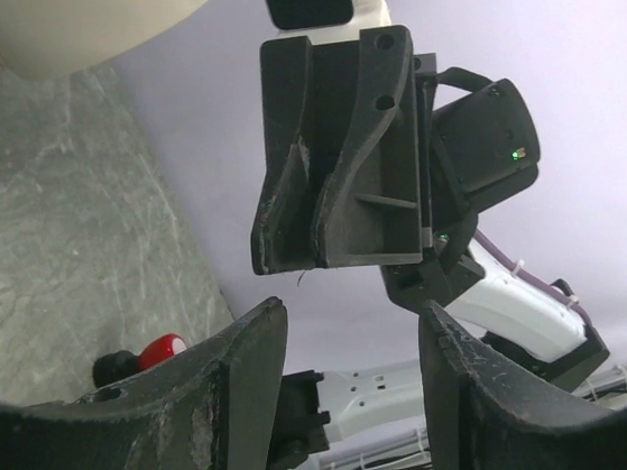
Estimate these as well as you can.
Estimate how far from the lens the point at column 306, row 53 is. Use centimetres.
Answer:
20.8 centimetres, roughly.
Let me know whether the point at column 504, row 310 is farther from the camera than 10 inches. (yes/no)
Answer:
yes
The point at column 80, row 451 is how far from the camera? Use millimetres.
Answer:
I'd say 49 millimetres.
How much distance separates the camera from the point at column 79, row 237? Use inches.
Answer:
Roughly 20.0 inches from the viewpoint.
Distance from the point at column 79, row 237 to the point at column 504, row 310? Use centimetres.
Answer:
Estimated: 41.2 centimetres.
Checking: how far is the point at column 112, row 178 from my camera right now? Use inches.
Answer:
24.0 inches, roughly.
